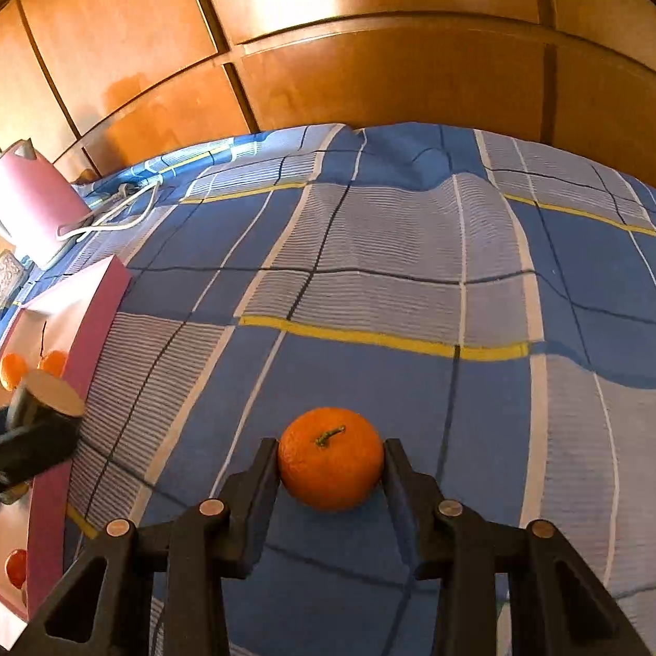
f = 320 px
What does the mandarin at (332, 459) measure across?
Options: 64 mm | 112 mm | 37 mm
37 mm
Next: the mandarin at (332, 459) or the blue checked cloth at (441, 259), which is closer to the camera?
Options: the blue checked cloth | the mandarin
the mandarin
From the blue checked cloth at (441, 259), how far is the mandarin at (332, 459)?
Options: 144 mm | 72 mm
144 mm
